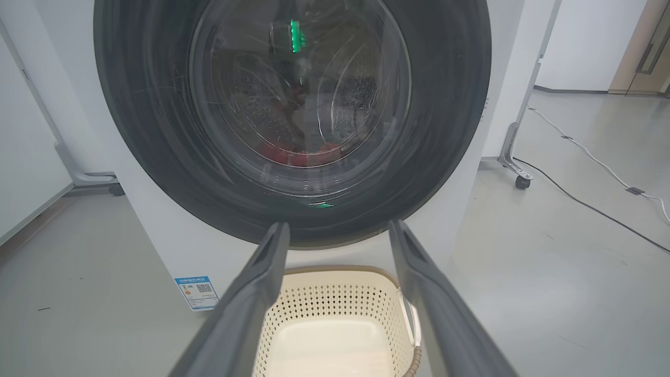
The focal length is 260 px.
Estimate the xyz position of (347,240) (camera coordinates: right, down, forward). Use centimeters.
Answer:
(1.8, 6.6, 41.6)

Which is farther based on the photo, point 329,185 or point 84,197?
point 84,197

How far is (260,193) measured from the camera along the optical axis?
0.398 meters

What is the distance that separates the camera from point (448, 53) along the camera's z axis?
0.306 metres

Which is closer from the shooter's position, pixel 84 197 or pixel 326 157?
pixel 326 157

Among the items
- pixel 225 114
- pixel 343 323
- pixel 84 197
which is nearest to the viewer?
pixel 225 114

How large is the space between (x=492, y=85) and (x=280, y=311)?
0.520 metres

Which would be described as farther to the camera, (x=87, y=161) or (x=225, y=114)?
(x=87, y=161)

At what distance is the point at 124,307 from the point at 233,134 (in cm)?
49.6

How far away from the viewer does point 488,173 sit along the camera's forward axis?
1163 mm

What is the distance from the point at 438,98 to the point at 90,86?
1.421 ft

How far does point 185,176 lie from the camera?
13.92 inches

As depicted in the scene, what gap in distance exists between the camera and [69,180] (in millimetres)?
881

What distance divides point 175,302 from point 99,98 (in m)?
0.451

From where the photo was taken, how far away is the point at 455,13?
0.280 meters

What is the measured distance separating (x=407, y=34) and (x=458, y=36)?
0.060m

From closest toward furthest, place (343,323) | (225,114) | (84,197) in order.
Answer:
1. (225,114)
2. (343,323)
3. (84,197)

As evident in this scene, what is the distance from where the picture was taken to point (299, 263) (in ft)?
1.590

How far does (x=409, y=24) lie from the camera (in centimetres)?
30.0

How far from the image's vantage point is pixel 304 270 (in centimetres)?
48.3

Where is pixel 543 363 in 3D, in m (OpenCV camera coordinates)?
(0.432, 0.342, 0.513)

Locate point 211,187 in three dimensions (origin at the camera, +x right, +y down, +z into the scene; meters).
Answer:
(-0.183, -0.018, 0.372)

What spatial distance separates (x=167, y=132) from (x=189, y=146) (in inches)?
1.21
